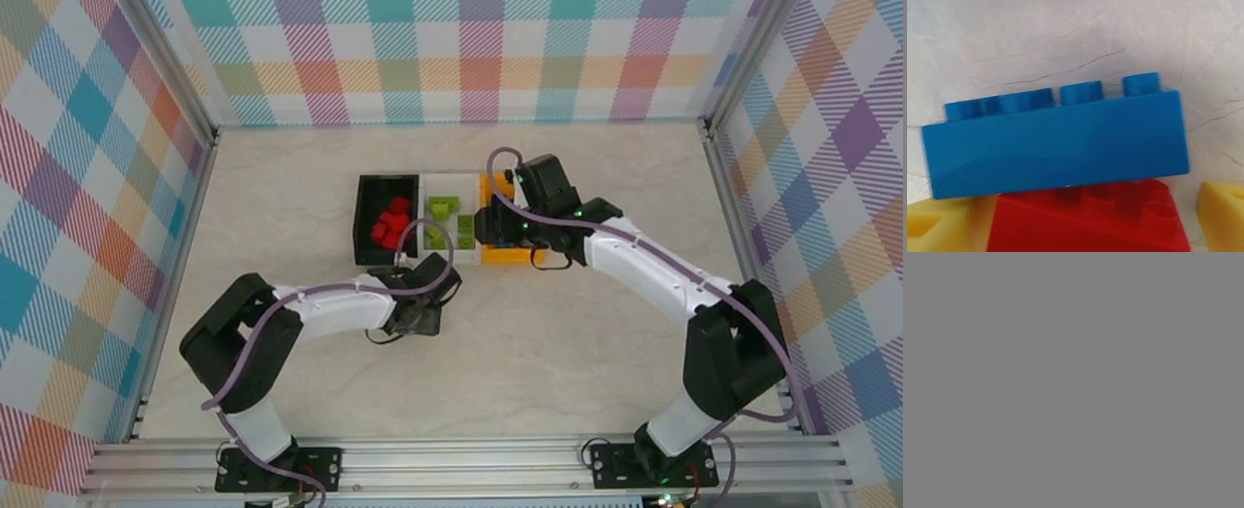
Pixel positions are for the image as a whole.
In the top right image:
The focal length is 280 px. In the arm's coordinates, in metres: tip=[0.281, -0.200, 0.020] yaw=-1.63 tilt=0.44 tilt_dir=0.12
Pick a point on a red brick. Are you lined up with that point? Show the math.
Red brick: at (1086, 230)
Where the gripper would land: (1099, 197)
Error right in the picture ≈ -0.001 m
Error up in the picture ≈ 0.003 m
Picture right, in the arm's axes = (cos(yaw), sin(yaw)) = (cos(-1.63), sin(-1.63)) = (-0.059, -0.998)
Picture up, in the arm's axes = (-sin(yaw), cos(yaw)) = (0.998, -0.059)
Move = error right × picture right + error up × picture up = -0.001 × (-0.059, -0.998) + 0.003 × (0.998, -0.059) = (0.003, 0.001) m
Target = tip + move = (0.281, -0.200) + (0.003, 0.001) = (0.284, -0.199) m
Distance to move = √(0.003² + 0.001²) = 0.003 m
Lined up (within 0.02 m)? 0.003 < 0.02, so yes
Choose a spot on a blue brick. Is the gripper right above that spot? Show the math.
Blue brick: at (1058, 148)
Where the gripper would land: (1099, 197)
Error right in the picture ≈ -0.007 m
Error up in the picture ≈ 0.023 m
Picture right, in the arm's axes = (cos(yaw), sin(yaw)) = (cos(-1.63), sin(-1.63)) = (-0.059, -0.998)
Picture up, in the arm's axes = (-sin(yaw), cos(yaw)) = (0.998, -0.059)
Move = error right × picture right + error up × picture up = -0.007 × (-0.059, -0.998) + 0.023 × (0.998, -0.059) = (0.023, 0.006) m
Target = tip + move = (0.281, -0.200) + (0.023, 0.006) = (0.304, -0.194) m
Distance to move = √(0.023² + 0.006²) = 0.024 m
Lined up (within 0.02 m)? 0.024 ≥ 0.02, so no
